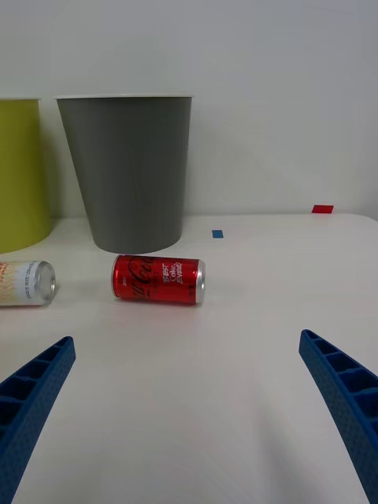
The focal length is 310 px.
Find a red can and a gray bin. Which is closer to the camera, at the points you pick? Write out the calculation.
Red can: pixel (157, 279), depth ~ 34.9 cm
Gray bin: pixel (132, 169), depth ~ 42.7 cm
Compare the depths: 34.9 < 42.7
Closer to the camera: red can
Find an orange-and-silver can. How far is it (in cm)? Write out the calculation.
Pixel: (27, 283)
Opposite edges: (27, 262), (28, 306)
Span in the image = sqrt((28 - 27)**2 + (306 - 262)**2) = 44 px
Real span ~ 5.1 cm
Distance = focal length * real span / span in the image = 310 * 5.1 / 44 = 35.9 cm
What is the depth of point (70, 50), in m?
0.51
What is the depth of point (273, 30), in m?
0.50
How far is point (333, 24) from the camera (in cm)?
50.1
